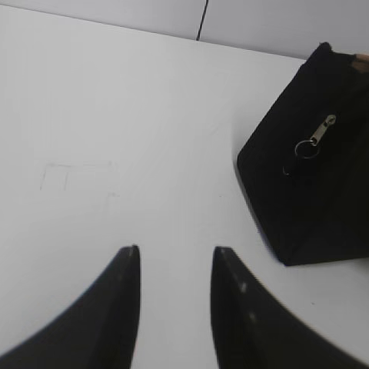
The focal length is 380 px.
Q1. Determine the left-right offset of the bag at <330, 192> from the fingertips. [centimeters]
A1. Right: 14.4 cm

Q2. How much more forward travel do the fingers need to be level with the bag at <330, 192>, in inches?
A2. 8.7 in

